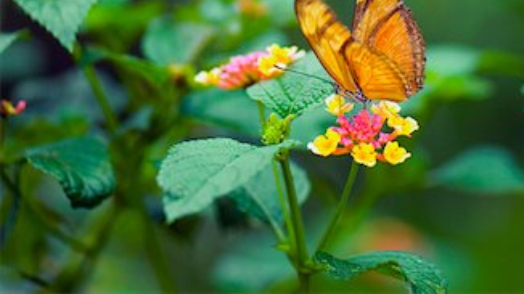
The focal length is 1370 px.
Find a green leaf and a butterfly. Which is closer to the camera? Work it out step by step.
Green leaf: pixel (209, 172), depth ≈ 33.5 cm
Butterfly: pixel (370, 34), depth ≈ 39.5 cm
Compare the depths: 33.5 < 39.5
Closer: green leaf
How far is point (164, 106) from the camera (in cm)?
44.3
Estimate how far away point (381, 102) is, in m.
0.398
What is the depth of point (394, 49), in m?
0.396
